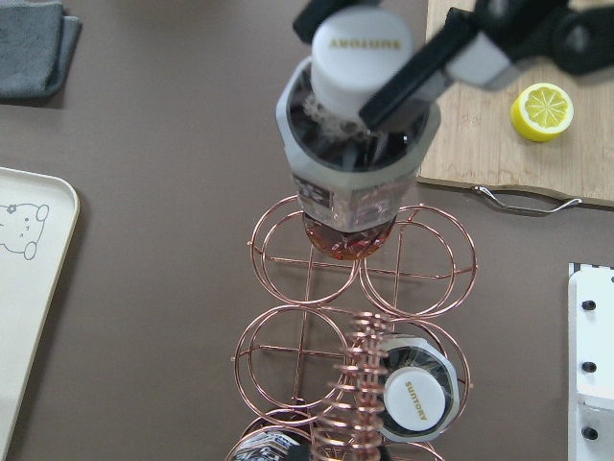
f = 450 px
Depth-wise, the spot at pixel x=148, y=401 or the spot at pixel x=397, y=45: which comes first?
spot at pixel x=397, y=45
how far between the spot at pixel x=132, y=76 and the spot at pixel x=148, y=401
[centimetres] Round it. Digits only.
35
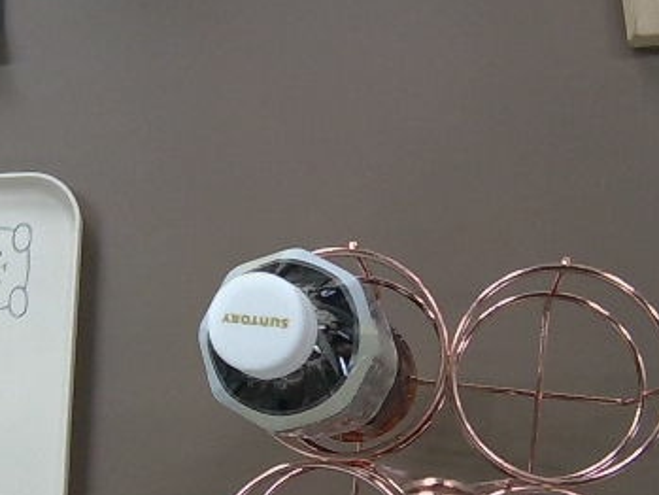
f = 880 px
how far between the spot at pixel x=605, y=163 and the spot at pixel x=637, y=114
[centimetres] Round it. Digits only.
4
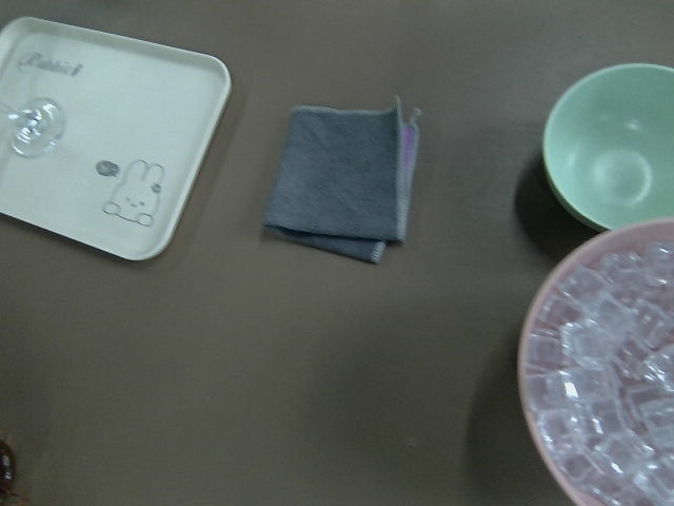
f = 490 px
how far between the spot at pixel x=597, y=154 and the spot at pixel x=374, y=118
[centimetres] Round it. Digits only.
19
